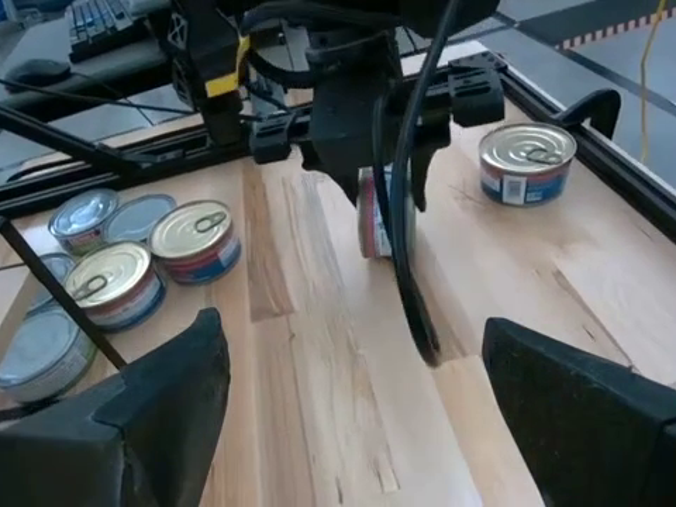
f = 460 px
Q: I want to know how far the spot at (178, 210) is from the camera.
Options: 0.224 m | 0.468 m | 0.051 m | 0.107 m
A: 0.468 m
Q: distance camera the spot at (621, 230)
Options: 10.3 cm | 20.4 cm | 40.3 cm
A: 40.3 cm
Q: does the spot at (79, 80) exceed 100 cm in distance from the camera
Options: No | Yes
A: No
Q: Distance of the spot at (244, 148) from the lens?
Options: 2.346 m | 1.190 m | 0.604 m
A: 0.604 m
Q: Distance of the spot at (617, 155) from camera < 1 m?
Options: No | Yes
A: Yes
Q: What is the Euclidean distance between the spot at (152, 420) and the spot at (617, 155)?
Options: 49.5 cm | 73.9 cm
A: 49.5 cm
